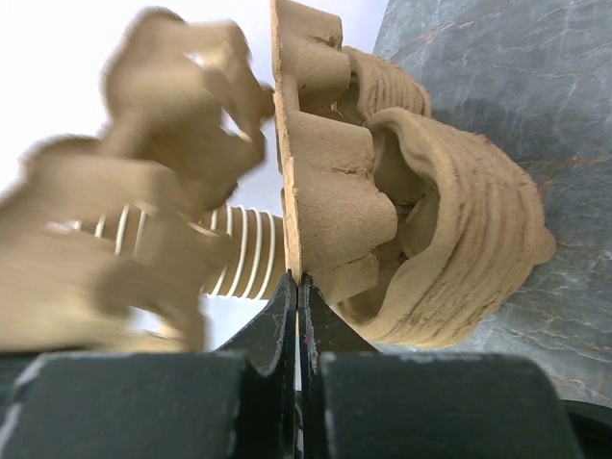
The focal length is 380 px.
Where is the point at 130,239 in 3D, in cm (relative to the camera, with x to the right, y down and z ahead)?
(-6.1, 0.3, 13.0)

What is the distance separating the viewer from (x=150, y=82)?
16.7cm

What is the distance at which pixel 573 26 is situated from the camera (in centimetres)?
20.3

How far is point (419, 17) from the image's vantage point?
33.9 centimetres

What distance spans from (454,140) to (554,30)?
116 millimetres

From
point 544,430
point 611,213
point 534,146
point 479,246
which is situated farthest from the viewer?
point 534,146

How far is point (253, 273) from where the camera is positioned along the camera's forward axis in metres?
0.33

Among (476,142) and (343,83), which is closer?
(476,142)

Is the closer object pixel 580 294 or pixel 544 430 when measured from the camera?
pixel 544 430

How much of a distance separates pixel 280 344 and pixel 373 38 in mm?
418

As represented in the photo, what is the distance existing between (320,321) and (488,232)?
8.9 centimetres

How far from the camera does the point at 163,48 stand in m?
0.18

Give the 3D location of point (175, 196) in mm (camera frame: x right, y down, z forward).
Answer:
(-50, -13, 145)

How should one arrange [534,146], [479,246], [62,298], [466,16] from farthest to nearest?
[466,16], [534,146], [479,246], [62,298]

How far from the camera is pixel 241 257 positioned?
0.32m

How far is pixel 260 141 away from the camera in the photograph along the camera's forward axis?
0.20m

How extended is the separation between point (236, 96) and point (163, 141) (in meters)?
0.04

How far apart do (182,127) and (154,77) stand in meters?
0.02

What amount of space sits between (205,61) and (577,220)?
0.20 meters

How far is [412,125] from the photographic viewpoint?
0.17 meters

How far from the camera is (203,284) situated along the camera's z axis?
14.3cm

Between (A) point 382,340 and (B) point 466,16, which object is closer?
(A) point 382,340

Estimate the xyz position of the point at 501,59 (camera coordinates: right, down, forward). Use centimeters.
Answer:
(12.8, -11.1, 24.4)
